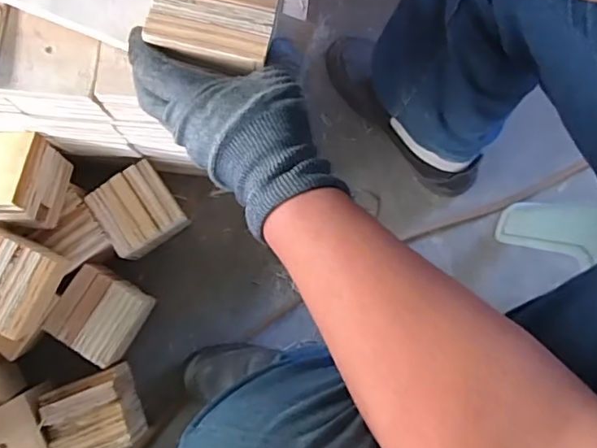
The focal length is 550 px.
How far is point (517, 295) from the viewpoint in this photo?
0.817 metres

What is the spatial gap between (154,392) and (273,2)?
561 millimetres

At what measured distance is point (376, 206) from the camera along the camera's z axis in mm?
797

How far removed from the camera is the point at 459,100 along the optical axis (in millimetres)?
609

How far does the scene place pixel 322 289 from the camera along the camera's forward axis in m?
0.326

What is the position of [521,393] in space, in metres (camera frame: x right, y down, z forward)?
(0.098, 0.074, 0.263)

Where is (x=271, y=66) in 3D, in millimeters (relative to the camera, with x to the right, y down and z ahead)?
(-20, -115, 395)

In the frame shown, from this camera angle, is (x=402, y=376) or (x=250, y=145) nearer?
(x=402, y=376)

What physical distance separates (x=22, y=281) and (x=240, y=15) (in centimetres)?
38.5

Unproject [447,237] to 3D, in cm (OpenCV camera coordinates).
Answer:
(20.5, 1.6, 79.3)

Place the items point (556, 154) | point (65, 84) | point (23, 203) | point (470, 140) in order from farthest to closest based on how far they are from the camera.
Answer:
point (556, 154), point (470, 140), point (23, 203), point (65, 84)

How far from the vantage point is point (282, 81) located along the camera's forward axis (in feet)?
1.280

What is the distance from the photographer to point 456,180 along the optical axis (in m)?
0.728

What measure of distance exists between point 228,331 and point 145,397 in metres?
0.141

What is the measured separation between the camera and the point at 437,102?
24.96 inches

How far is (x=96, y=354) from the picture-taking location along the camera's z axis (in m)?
0.670

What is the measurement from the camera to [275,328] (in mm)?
764

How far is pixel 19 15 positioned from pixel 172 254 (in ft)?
1.238

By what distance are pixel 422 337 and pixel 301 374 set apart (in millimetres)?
106

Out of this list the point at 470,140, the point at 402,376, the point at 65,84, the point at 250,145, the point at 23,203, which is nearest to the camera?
the point at 402,376

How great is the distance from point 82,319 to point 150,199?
16.6cm

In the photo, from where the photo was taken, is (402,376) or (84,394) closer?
(402,376)
